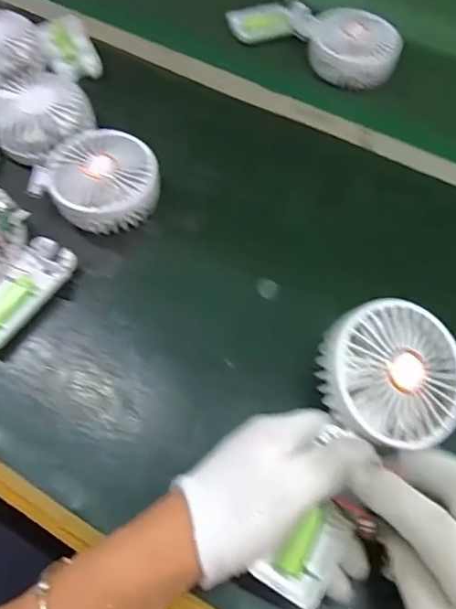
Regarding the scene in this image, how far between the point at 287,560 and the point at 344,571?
0.035 meters

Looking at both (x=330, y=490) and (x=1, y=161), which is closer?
(x=330, y=490)

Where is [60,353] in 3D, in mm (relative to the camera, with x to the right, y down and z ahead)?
(-127, 37, 397)

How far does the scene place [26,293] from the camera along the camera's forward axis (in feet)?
1.325

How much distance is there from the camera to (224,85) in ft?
1.681

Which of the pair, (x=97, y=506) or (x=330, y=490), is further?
(x=97, y=506)

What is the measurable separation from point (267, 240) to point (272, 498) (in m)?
0.237

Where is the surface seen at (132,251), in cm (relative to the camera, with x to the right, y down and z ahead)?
(-8.2, -4.6, 44.4)

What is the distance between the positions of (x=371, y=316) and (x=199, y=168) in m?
0.227

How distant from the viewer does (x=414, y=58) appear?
625mm

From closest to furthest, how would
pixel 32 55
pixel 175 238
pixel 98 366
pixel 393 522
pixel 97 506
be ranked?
1. pixel 393 522
2. pixel 97 506
3. pixel 98 366
4. pixel 175 238
5. pixel 32 55

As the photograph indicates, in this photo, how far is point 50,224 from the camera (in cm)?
43.8

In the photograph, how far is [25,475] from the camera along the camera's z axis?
0.360 m

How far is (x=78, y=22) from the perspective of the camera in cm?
54.1

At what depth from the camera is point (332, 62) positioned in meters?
0.532

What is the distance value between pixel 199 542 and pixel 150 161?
0.292 m

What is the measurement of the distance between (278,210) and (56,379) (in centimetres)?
23.2

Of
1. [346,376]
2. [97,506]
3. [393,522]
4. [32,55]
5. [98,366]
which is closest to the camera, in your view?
[393,522]

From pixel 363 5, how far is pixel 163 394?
2.369 feet

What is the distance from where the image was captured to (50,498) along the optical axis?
1.158 ft

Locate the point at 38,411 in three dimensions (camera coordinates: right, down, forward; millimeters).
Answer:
(-138, 77, 384)

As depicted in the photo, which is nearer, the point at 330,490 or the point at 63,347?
the point at 330,490

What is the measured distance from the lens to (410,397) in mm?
318
